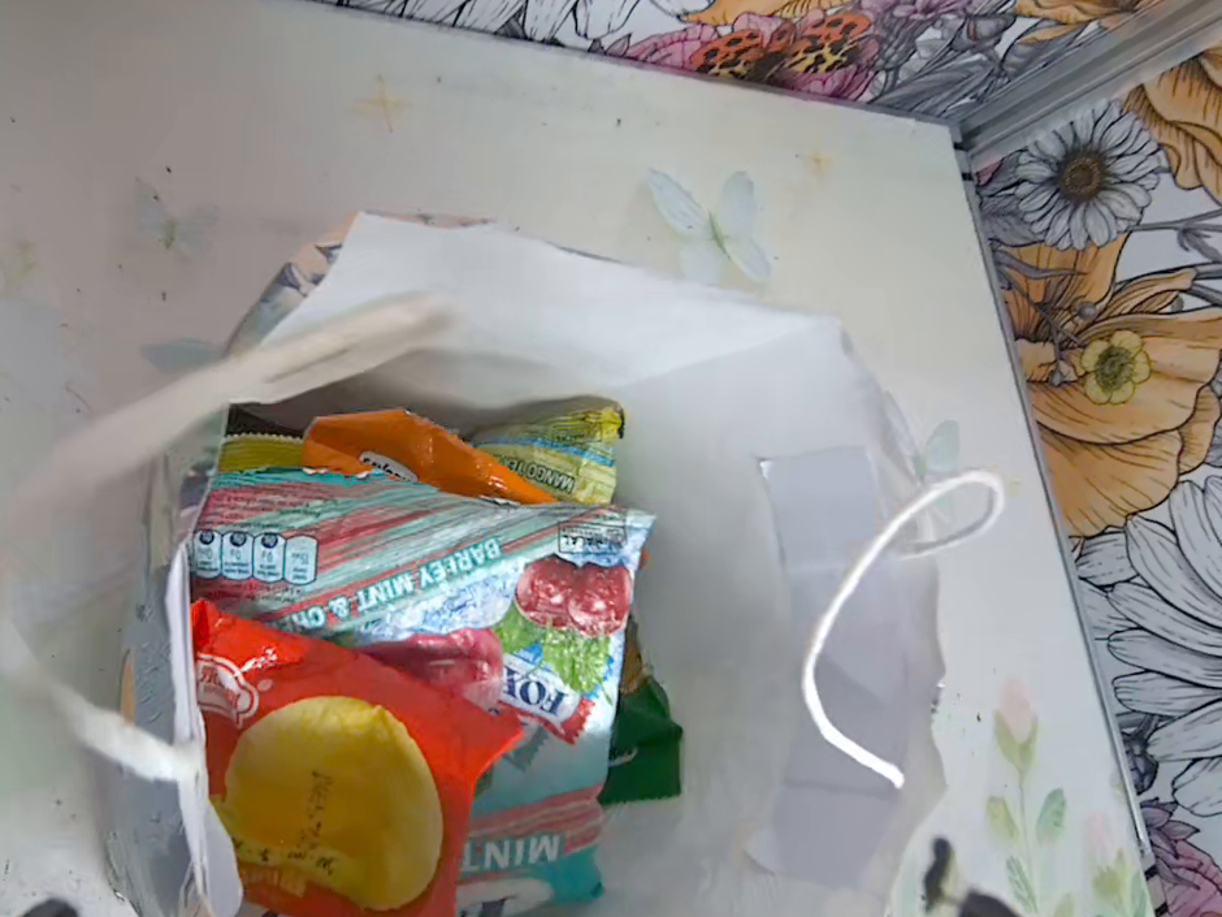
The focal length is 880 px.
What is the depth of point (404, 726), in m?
0.220
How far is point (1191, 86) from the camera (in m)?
0.745
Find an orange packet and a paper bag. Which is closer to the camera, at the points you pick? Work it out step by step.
Orange packet: at (347, 760), depth: about 22.1 cm
Paper bag: at (798, 445), depth: about 27.1 cm
Depths: 22.1 < 27.1
Closer to the camera: orange packet
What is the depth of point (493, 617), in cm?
23.3
